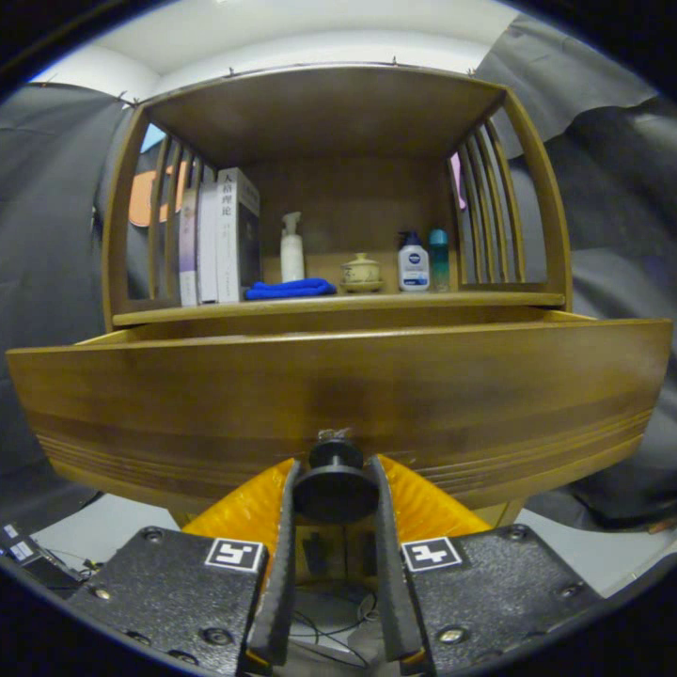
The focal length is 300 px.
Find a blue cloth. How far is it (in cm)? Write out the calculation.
Location: (306, 288)
Endpoints: (247, 292), (332, 285)
Apparent size = sqrt((332 - 247)^2 + (292 - 285)^2) = 85 px
Real size: about 14.0 cm
Distance = focal length * real size / apparent size = 300 * 14.0 / 85 = 49.4 cm
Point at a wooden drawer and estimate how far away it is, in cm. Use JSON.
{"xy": [497, 396], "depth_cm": 13.1}
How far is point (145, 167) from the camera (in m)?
0.861
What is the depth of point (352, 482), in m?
0.097
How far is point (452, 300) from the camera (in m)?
0.274
